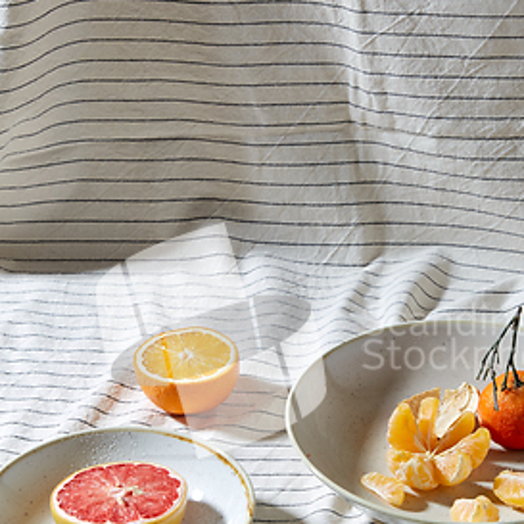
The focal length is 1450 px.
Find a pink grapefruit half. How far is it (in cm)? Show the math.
Pixel: (119, 509)
Edge pixels: (52, 513), (185, 503)
Span in pixels = √((185 - 52)² + (513 - 503)²) = 133 px
Physical span ≈ 9.2 cm
Depth = focal length × physical span / span in pixels = 1450 × 9.2 / 133 = 100.3 cm
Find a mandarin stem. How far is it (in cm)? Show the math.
Pixel: (494, 357)
Edge pixels: (494, 407), (519, 306)
Span in pixels = √((519 - 494)² + (407 - 306)²) = 104 px
Physical span ≈ 8.7 cm
Depth = focal length × physical span / span in pixels = 1450 × 8.7 / 104 = 121.3 cm
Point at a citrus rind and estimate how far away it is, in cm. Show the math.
Pixel: (187, 384)
Edge pixels: (135, 371), (238, 373)
Span in pixels = √((238 - 135)² + (373 - 371)²) = 103 px
Physical span ≈ 8.6 cm
Depth = focal length × physical span / span in pixels = 1450 × 8.6 / 103 = 121.1 cm
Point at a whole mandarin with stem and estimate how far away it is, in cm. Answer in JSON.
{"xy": [515, 400], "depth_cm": 110.2}
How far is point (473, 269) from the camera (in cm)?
147.1
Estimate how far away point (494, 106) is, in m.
1.46
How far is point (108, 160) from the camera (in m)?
1.52
